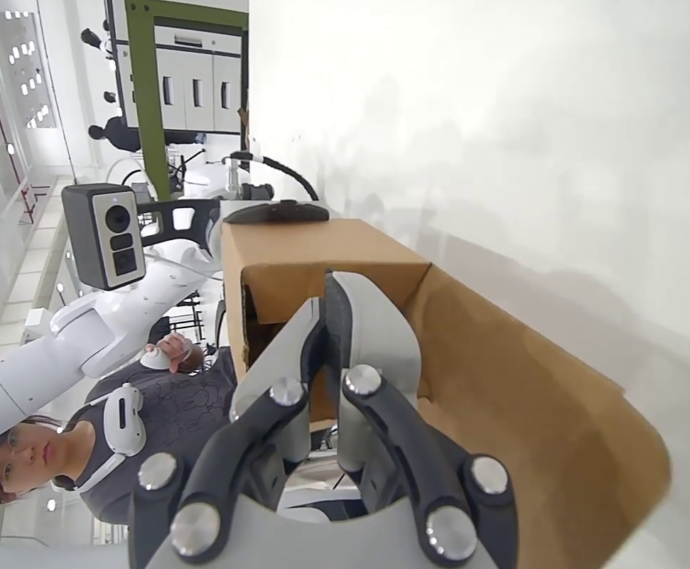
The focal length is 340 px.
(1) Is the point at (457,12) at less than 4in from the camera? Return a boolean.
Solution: false
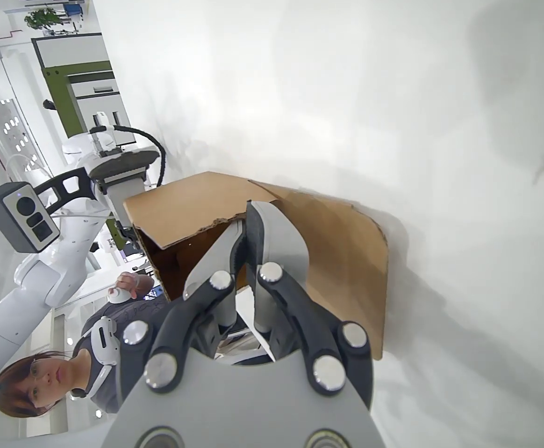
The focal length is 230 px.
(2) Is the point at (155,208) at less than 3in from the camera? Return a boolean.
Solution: false
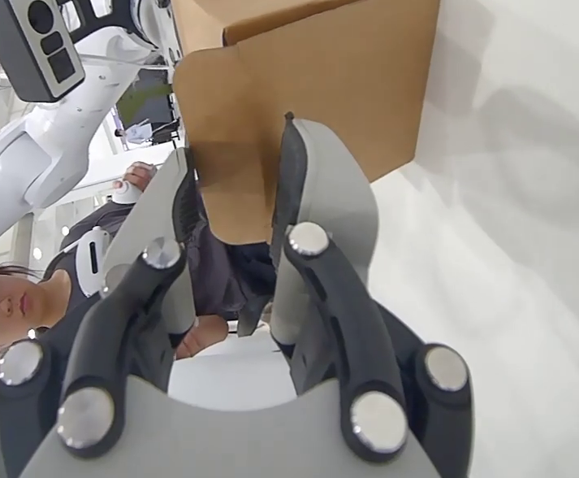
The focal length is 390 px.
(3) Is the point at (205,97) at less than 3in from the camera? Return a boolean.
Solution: false
